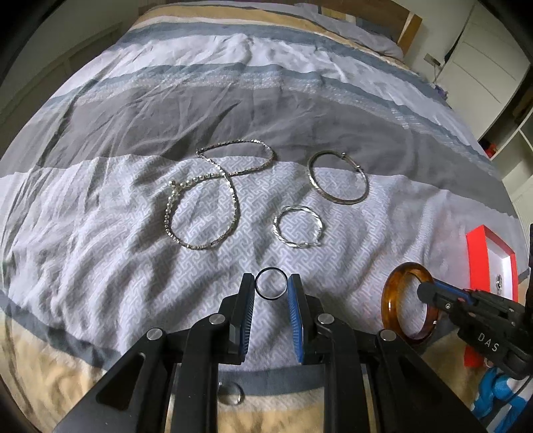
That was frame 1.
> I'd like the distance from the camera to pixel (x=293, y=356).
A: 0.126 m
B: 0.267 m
A
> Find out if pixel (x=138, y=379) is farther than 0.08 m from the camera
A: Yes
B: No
B
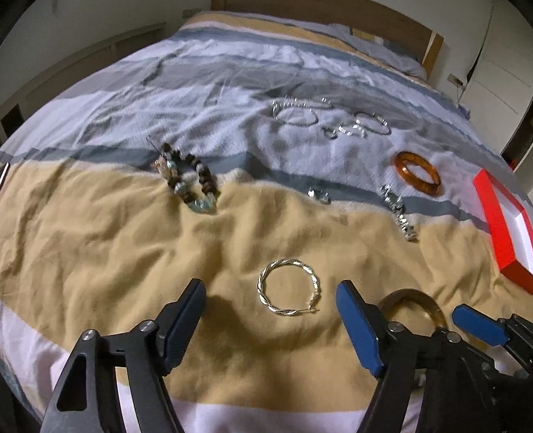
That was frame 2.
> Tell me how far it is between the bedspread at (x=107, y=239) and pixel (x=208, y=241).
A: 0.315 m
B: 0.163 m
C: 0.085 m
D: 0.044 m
C
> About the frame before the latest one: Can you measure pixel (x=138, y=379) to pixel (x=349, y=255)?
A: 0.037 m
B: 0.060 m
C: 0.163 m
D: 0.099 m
C
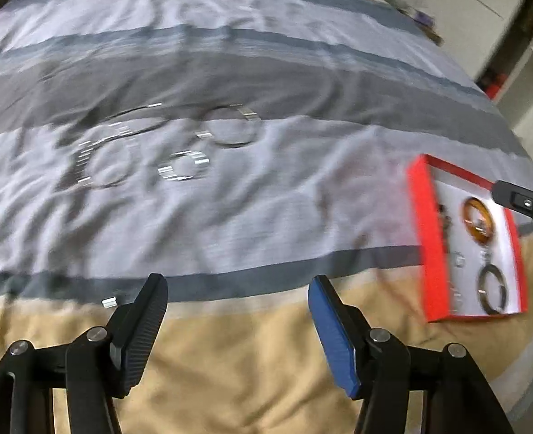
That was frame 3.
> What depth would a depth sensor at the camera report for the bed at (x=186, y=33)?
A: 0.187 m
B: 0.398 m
B
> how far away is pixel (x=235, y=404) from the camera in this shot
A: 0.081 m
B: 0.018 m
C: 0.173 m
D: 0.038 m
C
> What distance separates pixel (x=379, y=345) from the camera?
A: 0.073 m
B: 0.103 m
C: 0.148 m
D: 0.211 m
A
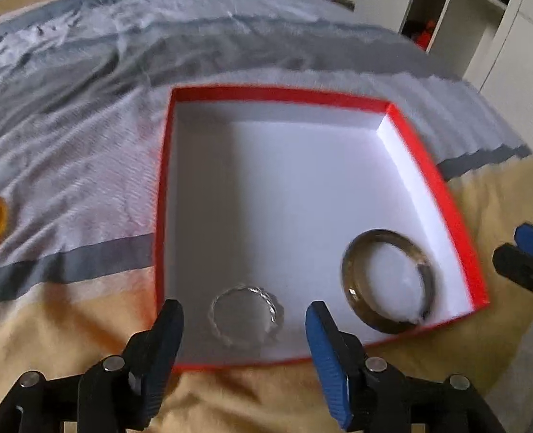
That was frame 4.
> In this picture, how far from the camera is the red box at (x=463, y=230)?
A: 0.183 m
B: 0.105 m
A
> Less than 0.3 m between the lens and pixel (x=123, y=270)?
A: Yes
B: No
A
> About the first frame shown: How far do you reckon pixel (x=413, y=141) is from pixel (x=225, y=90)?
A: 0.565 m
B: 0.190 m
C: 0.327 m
C
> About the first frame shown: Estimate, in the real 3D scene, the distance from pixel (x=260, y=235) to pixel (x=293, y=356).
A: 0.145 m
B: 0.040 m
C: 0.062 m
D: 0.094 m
D
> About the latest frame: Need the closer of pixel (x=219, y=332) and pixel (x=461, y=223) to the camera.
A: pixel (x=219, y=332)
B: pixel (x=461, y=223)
A
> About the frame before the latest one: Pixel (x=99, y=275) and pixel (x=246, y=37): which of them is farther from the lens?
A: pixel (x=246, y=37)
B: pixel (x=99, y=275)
A
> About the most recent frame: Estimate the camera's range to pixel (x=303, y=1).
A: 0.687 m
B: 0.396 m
A
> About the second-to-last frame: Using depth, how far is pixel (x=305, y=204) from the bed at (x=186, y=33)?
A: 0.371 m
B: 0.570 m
A
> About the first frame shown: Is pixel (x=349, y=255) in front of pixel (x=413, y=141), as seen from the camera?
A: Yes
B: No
A
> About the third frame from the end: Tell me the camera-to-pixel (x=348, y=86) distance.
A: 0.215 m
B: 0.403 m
B
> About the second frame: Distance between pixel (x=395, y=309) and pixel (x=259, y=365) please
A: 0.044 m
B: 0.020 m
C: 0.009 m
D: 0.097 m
D
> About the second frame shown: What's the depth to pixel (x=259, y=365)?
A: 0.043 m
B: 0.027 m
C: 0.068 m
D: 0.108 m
D
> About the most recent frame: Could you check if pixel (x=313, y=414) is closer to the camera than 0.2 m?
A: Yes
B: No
A
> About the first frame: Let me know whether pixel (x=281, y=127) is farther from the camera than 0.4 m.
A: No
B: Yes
A
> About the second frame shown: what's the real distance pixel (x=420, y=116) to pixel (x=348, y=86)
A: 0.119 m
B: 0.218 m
B
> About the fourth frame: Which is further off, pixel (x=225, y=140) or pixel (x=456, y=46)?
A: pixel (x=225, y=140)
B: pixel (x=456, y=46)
B
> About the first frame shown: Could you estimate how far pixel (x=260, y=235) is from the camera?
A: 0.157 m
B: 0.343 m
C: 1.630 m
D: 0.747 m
A
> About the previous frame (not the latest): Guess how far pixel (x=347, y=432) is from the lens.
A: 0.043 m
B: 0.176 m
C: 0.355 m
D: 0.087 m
B
